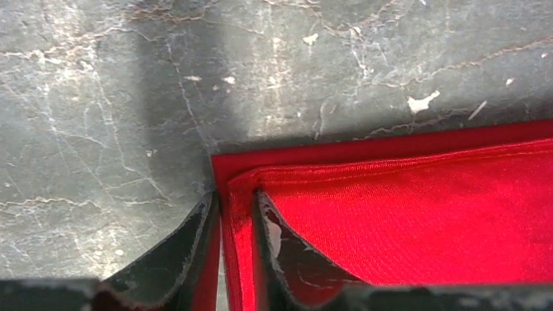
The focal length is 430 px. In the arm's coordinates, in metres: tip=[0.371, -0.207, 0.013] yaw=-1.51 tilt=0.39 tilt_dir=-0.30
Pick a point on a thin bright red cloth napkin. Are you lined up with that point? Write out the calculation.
Thin bright red cloth napkin: at (500, 204)
Where the gripper would land: (233, 201)
Error right in the image ≈ 0.103 m
Error up in the image ≈ -0.010 m
Image right, in the arm's axes = (cos(yaw), sin(yaw)) = (cos(-1.51), sin(-1.51)) = (0.061, -0.998)
Image up, in the arm's axes = (-sin(yaw), cos(yaw)) = (0.998, 0.061)
Move = error right · image right + error up · image up = 0.103 · (0.061, -0.998) + (-0.010) · (0.998, 0.061) = (-0.004, -0.103) m
Target = tip + move = (0.371, -0.207) + (-0.004, -0.103) = (0.367, -0.310) m
Distance to move = √((-0.004)² + (-0.103)²) = 0.103 m
Lined up (within 0.02 m)? 0.103 ≥ 0.02, so no
